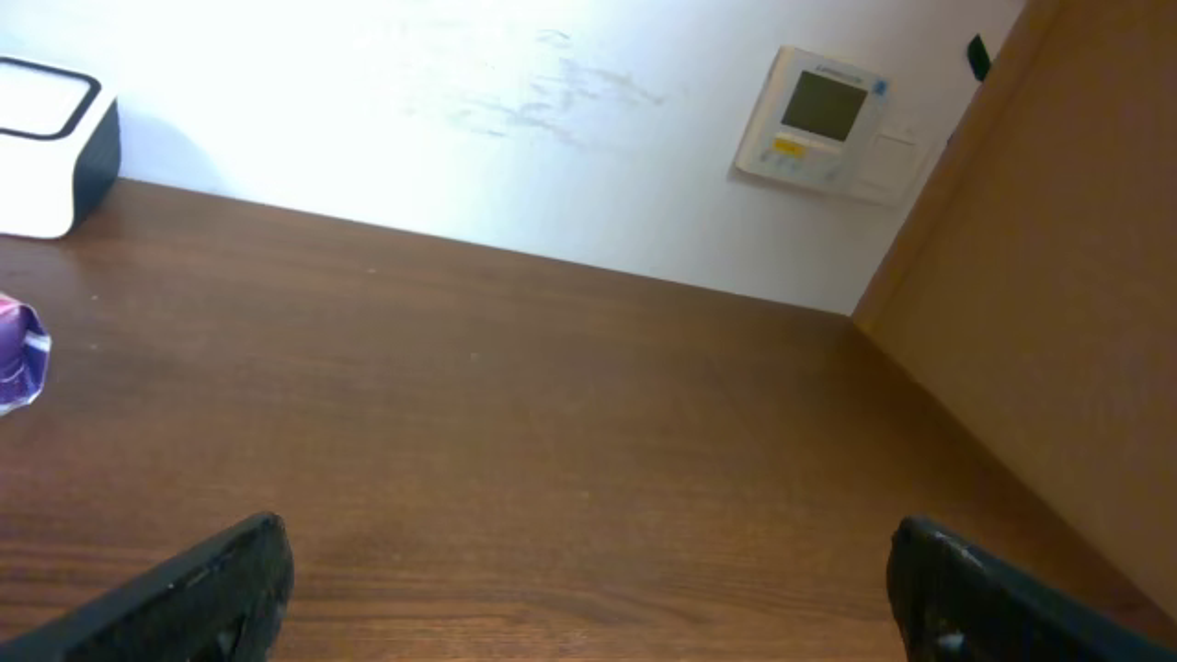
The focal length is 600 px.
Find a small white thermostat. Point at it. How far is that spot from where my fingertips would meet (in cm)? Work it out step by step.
Where the fingertips would meet: at (582, 548), depth ~ 9.5 cm
Small white thermostat: at (822, 146), depth ~ 64.5 cm
Ahead = object depth - fingertip depth = 64.5 - 9.5 = 55.0 cm
Right of the fingertips ~ 26.0 cm
Down from the fingertips ~ -23.3 cm
Total distance = sqrt(ahead**2 + right**2 + down**2) = sqrt(55.0**2 + 26.0**2 + (-23.3)**2) = 65.1 cm
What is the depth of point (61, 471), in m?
0.270
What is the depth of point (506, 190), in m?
0.606
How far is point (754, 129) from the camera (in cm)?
62.0
